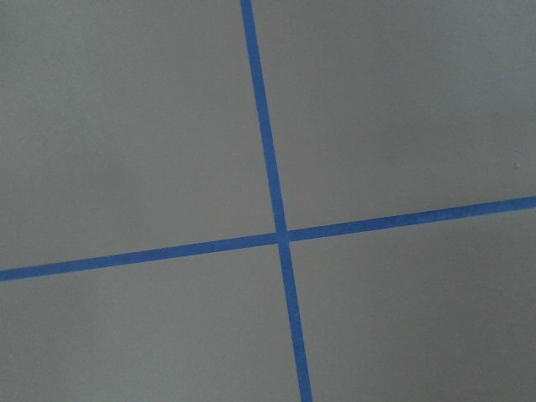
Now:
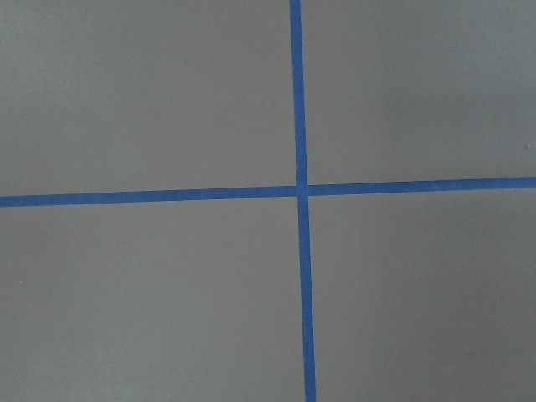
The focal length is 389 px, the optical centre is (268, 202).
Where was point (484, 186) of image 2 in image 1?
[475, 212]
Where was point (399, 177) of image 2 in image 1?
[382, 212]
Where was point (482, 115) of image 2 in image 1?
[464, 137]
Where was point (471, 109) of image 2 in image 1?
[451, 133]
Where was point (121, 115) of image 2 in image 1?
[93, 180]
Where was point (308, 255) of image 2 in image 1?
[296, 304]
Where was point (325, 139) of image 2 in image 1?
[300, 181]
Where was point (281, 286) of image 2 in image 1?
[271, 338]
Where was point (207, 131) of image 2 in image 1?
[179, 187]
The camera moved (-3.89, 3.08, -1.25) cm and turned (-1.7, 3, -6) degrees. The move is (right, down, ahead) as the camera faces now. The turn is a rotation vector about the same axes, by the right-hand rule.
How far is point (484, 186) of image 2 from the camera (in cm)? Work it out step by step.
In image 1: (475, 212)
Lens distortion: small
Corrected for the turn = (475, 212) rotated by (1.7, -3, 6) degrees = (448, 220)
Shift in x = 448 - 484 = -36 px
Pixels from centre = 448 - 268 = 180 px
Depth = (focal length * move right - pixels from centre * move ahead) / shift = (389 * (-3.89) - 180 * (-1.25)) / (-36) = (-1513.21 - (-225)) / (-36) = -1288.21 / (-36) = 35.8 cm
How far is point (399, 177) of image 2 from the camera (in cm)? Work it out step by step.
In image 1: (382, 212)
Lens distortion: small
Corrected for the turn = (382, 212) rotated by (1.7, -3, 6) degrees = (359, 211)
Shift in x = 359 - 399 = -40 px
Pixels from centre = 359 - 268 = 91 px
Depth = (focal length * move right - pixels from centre * move ahead) / shift = (389 * (-3.89) - 91 * (-1.25)) / (-40) = (-1513.21 - (-113.75)) / (-40) = -1399.46 / (-40) = 35.0 cm
